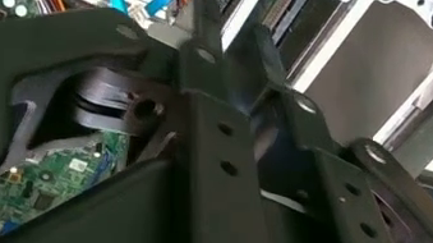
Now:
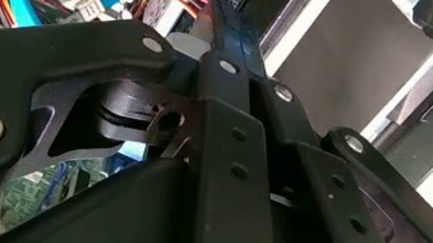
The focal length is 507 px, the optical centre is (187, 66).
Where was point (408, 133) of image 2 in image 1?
[429, 117]
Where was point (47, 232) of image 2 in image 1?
on the gripper
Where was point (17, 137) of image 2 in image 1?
on the gripper
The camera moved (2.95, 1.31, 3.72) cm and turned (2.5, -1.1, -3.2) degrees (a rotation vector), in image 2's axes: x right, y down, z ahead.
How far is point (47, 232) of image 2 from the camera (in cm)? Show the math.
In image 1: it moves with the camera, so can't triangulate
Depth ≈ 6.6 cm
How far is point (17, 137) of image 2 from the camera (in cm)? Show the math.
In image 1: it moves with the camera, so can't triangulate
Depth ≈ 7.3 cm
